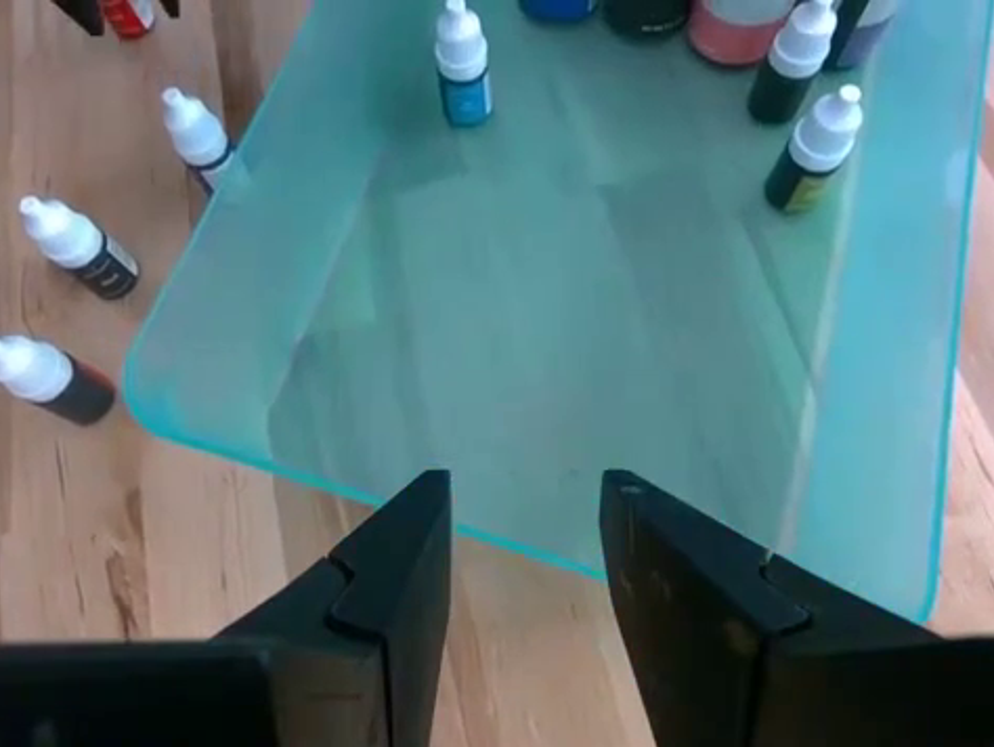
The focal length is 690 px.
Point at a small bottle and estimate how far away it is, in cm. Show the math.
Pixel: (76, 244)
Opposite edges: (22, 203), (132, 286)
Size in pixels = √((132 − 22)² + (286 − 203)²) = 138 px
Real size ≈ 4.6 cm
Distance = focal length × real size ÷ size in pixels = 690 × 4.6 ÷ 138 = 23.0 cm
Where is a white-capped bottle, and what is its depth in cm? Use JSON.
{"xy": [202, 145], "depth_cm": 23.2}
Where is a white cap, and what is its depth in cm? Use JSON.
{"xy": [460, 49], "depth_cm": 23.1}
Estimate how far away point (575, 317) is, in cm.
23.5
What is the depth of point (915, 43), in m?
0.261
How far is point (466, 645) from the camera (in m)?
0.203
